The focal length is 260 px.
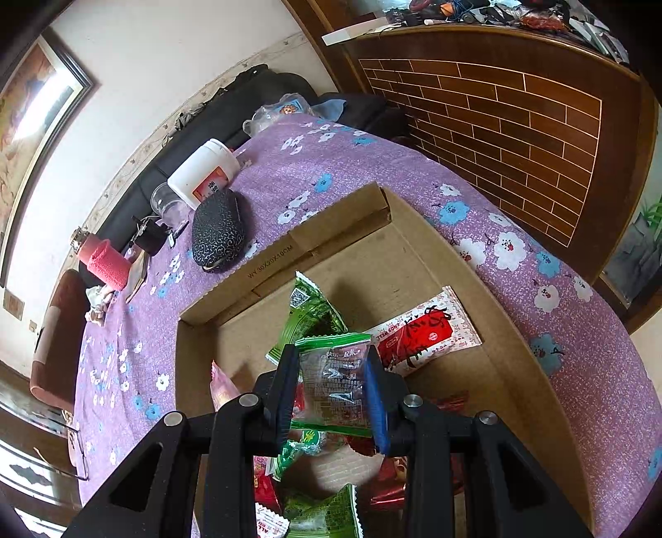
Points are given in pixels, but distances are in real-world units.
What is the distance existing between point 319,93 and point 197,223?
4.780 ft

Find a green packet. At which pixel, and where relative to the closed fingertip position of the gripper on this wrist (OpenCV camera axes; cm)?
(310, 311), offset (-1.0, -2.2, 1.3)

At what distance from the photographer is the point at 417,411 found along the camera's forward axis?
2.83 inches

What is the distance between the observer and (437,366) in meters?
0.128

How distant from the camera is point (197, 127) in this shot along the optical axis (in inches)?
40.81

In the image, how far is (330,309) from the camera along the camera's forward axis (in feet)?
0.470

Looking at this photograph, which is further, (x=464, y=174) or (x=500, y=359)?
(x=464, y=174)

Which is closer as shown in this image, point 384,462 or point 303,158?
point 384,462

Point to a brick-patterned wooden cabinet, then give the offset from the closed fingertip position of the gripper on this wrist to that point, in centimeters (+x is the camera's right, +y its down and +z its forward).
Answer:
[517, 137], offset (51.6, -44.0, 32.5)

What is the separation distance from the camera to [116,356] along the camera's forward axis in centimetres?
31.7

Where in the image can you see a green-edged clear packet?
[335,381]

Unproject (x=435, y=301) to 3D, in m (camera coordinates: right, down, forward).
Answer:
(0.063, 0.009, 0.139)

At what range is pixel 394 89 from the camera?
75.5cm

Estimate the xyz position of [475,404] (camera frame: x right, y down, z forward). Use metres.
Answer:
(0.079, 0.063, 0.108)

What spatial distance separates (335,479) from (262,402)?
8.7cm

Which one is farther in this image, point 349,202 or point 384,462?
point 349,202

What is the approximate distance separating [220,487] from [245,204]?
1.050ft

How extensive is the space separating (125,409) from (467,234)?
43.1 cm

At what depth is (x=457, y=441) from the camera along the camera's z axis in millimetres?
62

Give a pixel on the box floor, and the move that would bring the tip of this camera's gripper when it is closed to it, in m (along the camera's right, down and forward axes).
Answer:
[414, 265], offset (0.059, -0.050, 0.038)

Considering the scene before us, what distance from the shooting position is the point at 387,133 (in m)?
0.863
